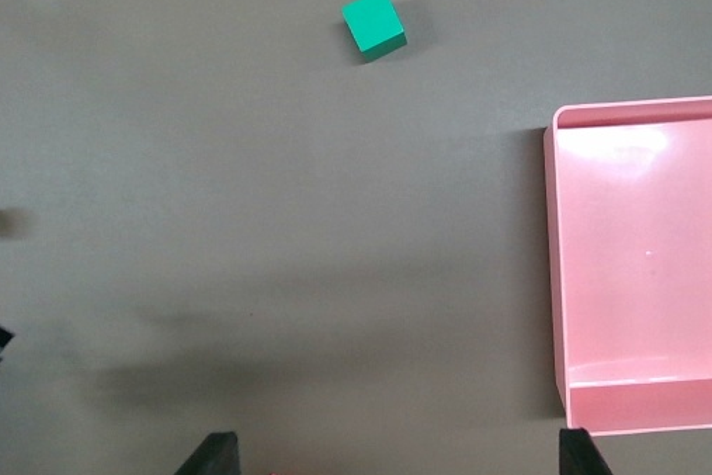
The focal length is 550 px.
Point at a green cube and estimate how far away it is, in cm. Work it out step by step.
Pixel: (371, 18)
Endpoints: (352, 36), (396, 14)
Apparent size = √((396 - 352)² + (36 - 14)²) = 49 px
Real size ≈ 5.0 cm
Depth = focal length · real size / apparent size = 550 · 5.0 / 49 = 56.1 cm
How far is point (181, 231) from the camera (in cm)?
62.0
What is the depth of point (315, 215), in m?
0.617
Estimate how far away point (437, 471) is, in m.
0.646
